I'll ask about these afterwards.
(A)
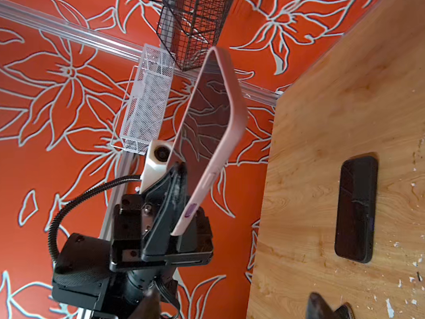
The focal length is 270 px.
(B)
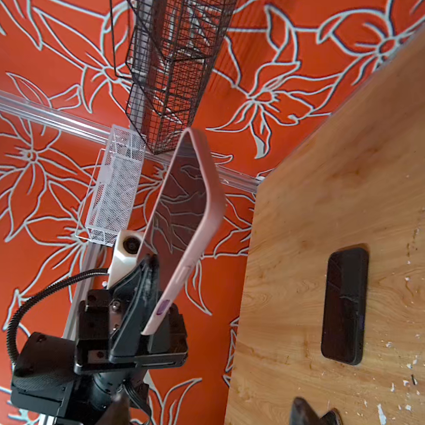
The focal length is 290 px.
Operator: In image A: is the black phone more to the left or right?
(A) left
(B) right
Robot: (B)
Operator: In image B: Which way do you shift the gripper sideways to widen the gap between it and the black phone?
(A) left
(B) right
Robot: (A)
